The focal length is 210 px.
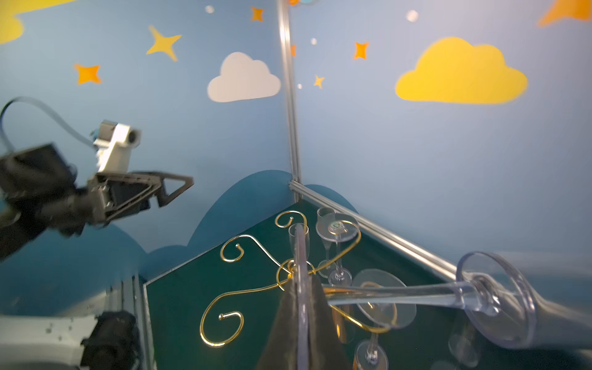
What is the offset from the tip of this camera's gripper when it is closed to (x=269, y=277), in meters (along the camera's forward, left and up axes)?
(0.590, 0.094, -0.285)

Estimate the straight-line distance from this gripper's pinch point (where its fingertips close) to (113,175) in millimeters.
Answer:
336

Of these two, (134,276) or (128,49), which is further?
(134,276)

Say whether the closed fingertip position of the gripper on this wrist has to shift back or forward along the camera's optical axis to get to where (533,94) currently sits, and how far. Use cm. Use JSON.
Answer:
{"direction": "forward", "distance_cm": 30.2}

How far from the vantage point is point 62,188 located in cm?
31.4

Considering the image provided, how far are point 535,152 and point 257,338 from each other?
0.731m

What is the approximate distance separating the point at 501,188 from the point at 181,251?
1027mm

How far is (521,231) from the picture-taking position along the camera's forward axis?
468 millimetres

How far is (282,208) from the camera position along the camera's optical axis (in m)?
1.107

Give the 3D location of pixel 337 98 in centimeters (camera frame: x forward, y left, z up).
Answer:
(76.1, -14.5, 24.0)

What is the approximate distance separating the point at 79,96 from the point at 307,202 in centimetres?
88.6

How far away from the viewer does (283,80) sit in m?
0.929

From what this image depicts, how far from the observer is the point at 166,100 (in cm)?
67.8

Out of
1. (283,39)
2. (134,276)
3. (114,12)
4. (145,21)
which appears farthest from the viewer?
(283,39)

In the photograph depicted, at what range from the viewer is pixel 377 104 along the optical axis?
64.4cm

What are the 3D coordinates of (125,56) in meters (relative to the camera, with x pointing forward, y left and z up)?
(0.592, 0.493, 0.298)

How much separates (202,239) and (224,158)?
0.333 metres

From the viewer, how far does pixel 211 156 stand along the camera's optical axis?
31.83 inches

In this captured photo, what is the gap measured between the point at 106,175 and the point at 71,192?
0.075m

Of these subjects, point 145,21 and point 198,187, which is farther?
point 198,187

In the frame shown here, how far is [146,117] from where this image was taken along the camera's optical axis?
2.149 ft

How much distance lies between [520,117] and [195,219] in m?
0.996

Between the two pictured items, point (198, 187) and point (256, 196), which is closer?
point (198, 187)

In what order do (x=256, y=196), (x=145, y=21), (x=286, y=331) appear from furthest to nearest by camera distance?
1. (x=256, y=196)
2. (x=145, y=21)
3. (x=286, y=331)

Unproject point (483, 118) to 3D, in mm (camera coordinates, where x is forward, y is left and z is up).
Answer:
(463, -413, 105)

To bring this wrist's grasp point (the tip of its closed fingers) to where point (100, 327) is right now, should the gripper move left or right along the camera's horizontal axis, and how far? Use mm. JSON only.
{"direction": "left", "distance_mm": 405}

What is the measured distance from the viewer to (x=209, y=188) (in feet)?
2.745
